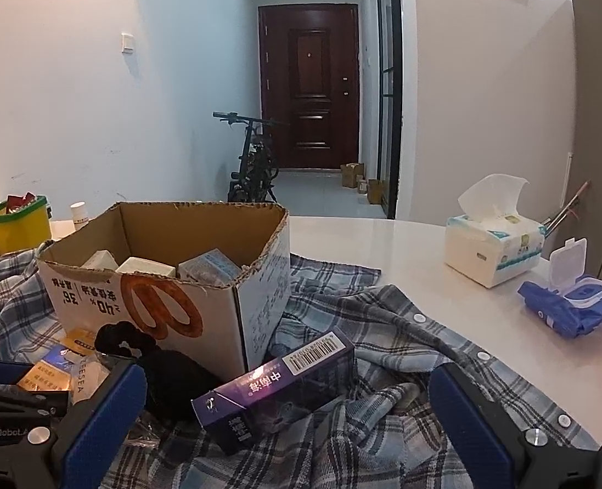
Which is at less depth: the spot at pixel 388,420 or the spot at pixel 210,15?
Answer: spot at pixel 388,420
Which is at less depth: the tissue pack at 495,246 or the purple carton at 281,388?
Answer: purple carton
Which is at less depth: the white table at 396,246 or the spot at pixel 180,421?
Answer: spot at pixel 180,421
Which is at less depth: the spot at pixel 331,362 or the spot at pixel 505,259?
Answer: spot at pixel 331,362
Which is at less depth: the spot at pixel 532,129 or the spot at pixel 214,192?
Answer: spot at pixel 532,129
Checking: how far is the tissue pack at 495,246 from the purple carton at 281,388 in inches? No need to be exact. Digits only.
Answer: 12
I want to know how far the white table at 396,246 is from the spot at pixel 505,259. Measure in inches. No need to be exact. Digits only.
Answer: 6
